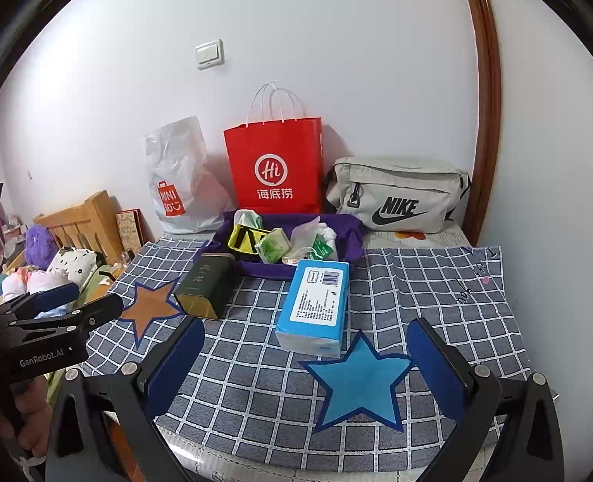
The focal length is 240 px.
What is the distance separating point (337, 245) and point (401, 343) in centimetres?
28.5

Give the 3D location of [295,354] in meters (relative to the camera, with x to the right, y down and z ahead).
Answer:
(-0.003, 0.168, 0.326)

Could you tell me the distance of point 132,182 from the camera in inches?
31.71

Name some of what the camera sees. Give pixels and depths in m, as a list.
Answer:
- blue star [359,377]: 0.278 m
- tissue pack [315,306]: 0.332 m
- bin [352,228]: 0.537 m

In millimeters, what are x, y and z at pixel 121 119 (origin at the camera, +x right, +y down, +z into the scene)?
(-683, -479, 654)

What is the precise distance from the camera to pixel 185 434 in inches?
8.44

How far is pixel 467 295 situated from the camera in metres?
0.365

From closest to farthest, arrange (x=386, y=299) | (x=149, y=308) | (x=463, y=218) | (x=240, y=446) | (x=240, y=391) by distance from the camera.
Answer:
(x=240, y=446)
(x=240, y=391)
(x=386, y=299)
(x=149, y=308)
(x=463, y=218)

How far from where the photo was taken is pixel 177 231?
660 mm

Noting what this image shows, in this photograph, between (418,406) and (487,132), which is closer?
(418,406)

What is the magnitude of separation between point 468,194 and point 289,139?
1.922 feet

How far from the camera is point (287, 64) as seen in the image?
0.521 meters

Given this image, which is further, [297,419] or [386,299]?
[386,299]

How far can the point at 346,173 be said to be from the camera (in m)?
0.564

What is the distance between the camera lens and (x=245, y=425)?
0.236 metres

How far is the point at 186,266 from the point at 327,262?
345mm

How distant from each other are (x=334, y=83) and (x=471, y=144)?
44.3 centimetres

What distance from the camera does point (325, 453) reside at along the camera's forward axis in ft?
0.634
